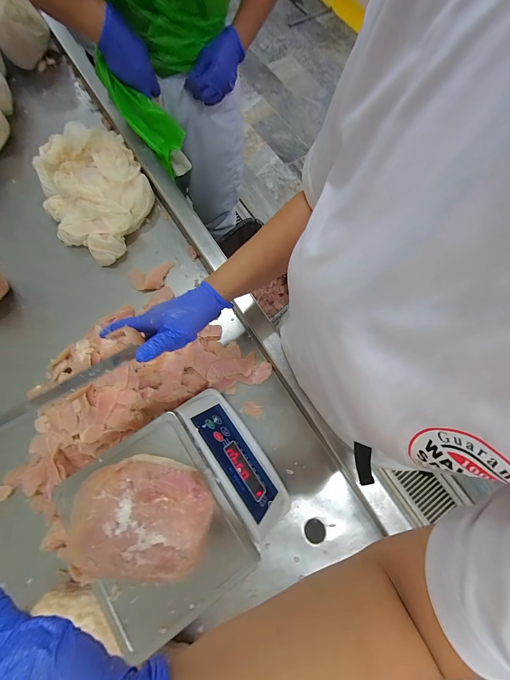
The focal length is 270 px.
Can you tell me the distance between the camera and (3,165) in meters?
0.654

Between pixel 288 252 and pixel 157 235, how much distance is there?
353 mm

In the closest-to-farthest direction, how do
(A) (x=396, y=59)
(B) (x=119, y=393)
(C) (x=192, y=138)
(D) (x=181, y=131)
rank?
(A) (x=396, y=59)
(B) (x=119, y=393)
(D) (x=181, y=131)
(C) (x=192, y=138)

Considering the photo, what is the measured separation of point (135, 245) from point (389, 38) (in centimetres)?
54.6

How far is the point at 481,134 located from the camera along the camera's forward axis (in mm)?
135

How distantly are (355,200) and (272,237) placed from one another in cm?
18.1

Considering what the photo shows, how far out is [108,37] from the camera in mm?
493

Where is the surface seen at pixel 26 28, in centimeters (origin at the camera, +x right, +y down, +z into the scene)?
(-61.2, -83.5, 73.4)

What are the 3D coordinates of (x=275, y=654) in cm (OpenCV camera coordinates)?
(1.3, 19.7, 17.1)

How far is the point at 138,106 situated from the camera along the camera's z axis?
572 millimetres

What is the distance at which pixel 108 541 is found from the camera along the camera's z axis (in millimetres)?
249

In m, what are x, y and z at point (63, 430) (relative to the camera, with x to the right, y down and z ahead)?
(-0.314, 0.149, 0.449)

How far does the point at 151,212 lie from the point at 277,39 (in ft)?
7.698

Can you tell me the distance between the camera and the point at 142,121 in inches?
23.04

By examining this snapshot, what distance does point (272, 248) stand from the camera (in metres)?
0.371

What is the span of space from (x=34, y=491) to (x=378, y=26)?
68.6cm

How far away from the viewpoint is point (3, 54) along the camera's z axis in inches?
27.64

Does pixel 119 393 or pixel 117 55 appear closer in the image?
pixel 119 393

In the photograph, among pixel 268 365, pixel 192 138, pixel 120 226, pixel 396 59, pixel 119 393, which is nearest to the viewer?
pixel 396 59

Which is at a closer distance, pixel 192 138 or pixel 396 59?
pixel 396 59

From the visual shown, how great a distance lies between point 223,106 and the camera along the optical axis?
0.683m

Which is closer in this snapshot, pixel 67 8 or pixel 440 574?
pixel 440 574

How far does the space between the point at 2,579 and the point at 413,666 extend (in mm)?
570
